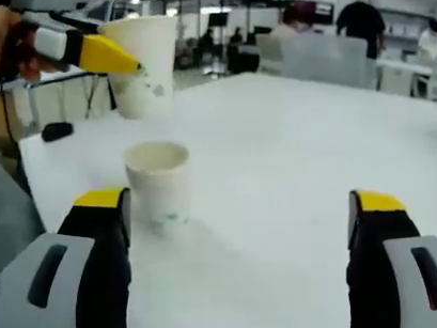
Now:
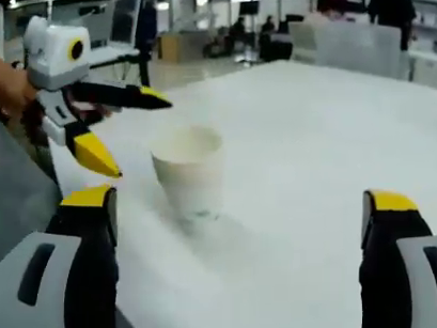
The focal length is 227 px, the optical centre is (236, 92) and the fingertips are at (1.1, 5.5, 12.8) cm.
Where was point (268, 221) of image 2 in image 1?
[238, 227]
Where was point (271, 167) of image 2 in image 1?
[239, 176]
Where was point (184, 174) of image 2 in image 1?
[155, 182]
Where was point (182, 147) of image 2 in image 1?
[152, 157]
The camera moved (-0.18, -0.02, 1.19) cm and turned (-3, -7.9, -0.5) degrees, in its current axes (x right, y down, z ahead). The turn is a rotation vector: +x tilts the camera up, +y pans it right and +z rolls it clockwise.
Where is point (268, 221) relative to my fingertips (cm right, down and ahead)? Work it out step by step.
In image 1: (238, 227)
Lens distortion: too large to triangulate
Depth ≈ 24.1 cm
Right of the camera ≈ 3.9 cm
Down from the camera ≈ 15.6 cm
Offset = (right, down, depth) − fingertips = (3.9, 15.6, 24.1) − (1.1, 5.5, 12.8) = (2.8, 10.1, 11.3) cm
If I closed now, would that point be between the fingertips? no
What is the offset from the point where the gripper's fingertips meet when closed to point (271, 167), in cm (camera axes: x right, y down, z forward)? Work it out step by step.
In image 1: (239, 176)
Lens distortion: small
With the camera's turn undone = (239, 176) rotated by (3, 7.9, 0.5) degrees = (270, 164)
Parallax in y = 164 − 167 = -3 px, too small to triangulate
Depth ≈ 35.3 cm
Right of the camera ≈ 5.8 cm
Down from the camera ≈ 12.2 cm
Offset = (right, down, depth) − fingertips = (5.8, 12.2, 35.3) − (1.1, 5.5, 12.8) = (4.7, 6.7, 22.5) cm
If I closed now, would that point be between the fingertips? no
